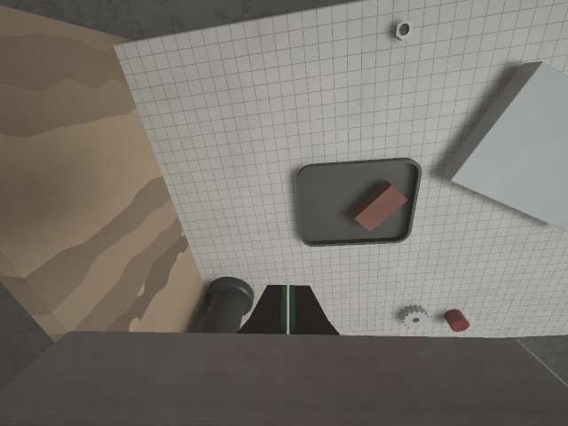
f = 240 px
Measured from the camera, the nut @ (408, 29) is 26.3 centimetres away.
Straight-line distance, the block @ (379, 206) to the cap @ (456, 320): 29.0 centimetres.
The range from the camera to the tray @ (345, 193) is 35.8 centimetres.
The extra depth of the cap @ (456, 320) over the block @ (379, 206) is 10.0 centimetres.
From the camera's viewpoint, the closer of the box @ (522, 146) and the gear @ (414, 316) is the box.
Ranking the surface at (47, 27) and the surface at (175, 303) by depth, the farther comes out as the surface at (175, 303).
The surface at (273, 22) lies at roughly 27.0 centimetres from the camera.
